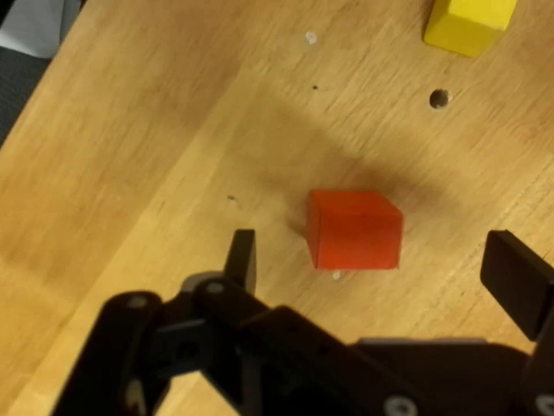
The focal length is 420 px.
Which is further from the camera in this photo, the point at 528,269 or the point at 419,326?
the point at 419,326

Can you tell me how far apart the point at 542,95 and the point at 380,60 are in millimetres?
84

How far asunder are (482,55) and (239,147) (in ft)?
0.404

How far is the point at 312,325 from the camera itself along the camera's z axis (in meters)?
0.092

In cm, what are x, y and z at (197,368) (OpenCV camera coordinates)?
(-2.2, 4.4, 11.7)

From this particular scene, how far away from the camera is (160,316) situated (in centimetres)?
10.7

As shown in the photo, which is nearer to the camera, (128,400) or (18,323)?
(128,400)

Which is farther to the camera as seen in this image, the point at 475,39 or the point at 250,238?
the point at 475,39

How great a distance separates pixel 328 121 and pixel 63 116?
0.397 ft

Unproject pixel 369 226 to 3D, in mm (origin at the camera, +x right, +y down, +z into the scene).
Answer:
(40, 8, 179)

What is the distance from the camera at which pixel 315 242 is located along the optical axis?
0.613 feet

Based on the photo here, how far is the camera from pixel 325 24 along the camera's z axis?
19.0 cm

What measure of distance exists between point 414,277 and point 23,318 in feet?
0.677

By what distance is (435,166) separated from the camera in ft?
0.695

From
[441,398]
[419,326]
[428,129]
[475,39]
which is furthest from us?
[419,326]

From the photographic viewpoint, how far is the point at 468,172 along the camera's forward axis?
21.4 centimetres

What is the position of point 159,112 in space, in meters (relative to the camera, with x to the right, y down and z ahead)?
(-0.054, -0.044, 0.198)

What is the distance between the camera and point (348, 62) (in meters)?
0.195

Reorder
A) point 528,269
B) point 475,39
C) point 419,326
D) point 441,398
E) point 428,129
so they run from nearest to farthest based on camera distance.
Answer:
point 441,398 → point 528,269 → point 475,39 → point 428,129 → point 419,326

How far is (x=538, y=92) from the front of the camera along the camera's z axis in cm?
20.3

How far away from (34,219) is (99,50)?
8.6 centimetres

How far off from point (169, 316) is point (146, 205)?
10.9 centimetres

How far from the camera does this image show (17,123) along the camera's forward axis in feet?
0.642
